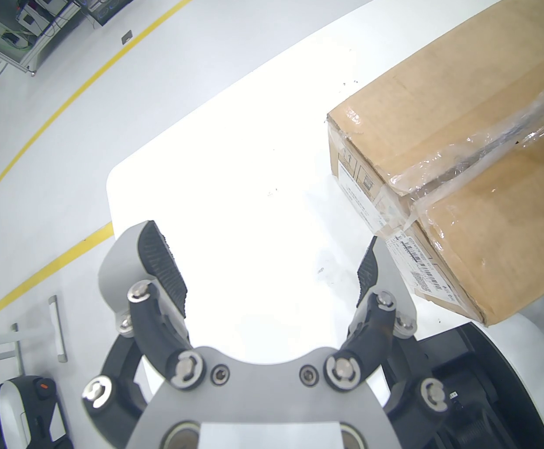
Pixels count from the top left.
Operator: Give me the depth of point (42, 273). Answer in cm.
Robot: 143.7
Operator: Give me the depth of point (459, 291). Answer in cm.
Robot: 17.1
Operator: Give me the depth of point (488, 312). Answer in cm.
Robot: 15.5
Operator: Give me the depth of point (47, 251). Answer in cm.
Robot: 144.9
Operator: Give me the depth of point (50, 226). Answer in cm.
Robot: 148.4
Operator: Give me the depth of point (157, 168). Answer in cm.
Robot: 48.7
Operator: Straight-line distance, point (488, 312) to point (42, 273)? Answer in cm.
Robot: 235.7
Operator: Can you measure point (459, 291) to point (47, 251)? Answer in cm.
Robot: 228.7
